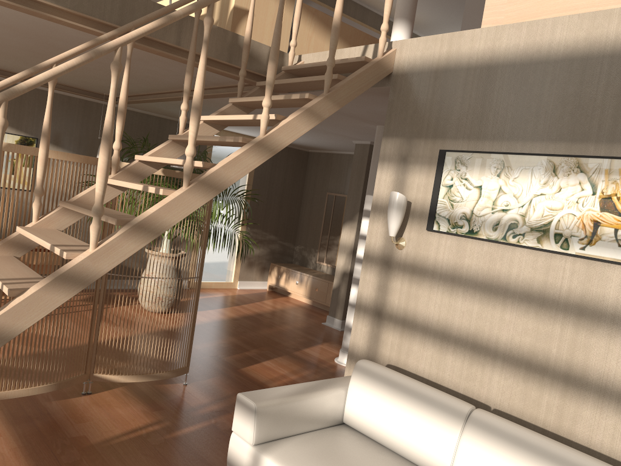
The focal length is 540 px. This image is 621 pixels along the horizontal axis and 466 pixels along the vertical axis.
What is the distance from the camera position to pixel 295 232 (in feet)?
30.2

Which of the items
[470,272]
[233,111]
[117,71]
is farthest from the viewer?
[233,111]

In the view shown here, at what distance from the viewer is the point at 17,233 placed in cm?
306

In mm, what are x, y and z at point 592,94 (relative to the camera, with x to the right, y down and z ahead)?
(1366, -668, 2602)

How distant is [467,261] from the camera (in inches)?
120

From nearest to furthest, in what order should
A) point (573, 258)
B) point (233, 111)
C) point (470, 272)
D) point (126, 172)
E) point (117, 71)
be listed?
point (117, 71)
point (573, 258)
point (470, 272)
point (126, 172)
point (233, 111)

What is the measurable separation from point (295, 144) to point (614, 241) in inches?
255

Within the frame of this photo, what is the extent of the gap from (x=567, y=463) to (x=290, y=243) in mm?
7191

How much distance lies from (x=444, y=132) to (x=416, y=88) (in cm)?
38

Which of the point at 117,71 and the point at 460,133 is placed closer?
the point at 117,71

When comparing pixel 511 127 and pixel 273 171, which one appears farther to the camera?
pixel 273 171

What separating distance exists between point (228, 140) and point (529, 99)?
164cm

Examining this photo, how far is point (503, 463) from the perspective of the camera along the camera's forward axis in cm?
230

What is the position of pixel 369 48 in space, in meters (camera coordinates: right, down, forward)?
(0.41, -1.27, 3.71)

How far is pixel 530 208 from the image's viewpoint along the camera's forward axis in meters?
2.78

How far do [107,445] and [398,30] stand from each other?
431 centimetres

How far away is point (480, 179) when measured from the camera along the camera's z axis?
300 cm

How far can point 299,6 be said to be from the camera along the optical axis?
13.5 ft

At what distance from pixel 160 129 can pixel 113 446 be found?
16.6 feet

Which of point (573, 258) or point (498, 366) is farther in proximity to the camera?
point (498, 366)

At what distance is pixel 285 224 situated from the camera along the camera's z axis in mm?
9028

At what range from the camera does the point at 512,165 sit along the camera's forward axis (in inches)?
113

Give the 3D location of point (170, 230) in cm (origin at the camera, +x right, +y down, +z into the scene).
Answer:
(-165, -3, 633)
